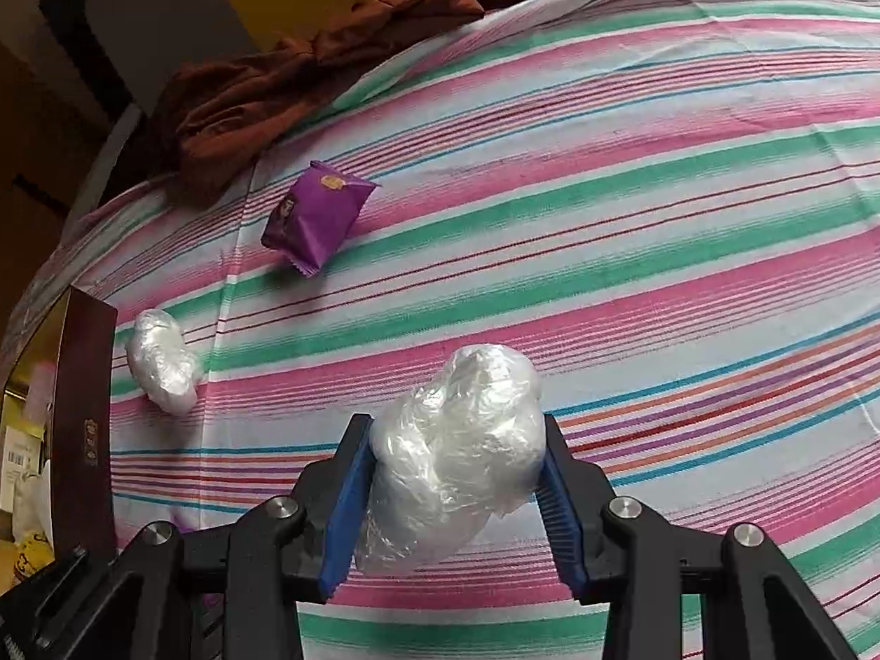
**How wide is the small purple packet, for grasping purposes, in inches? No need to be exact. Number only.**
2

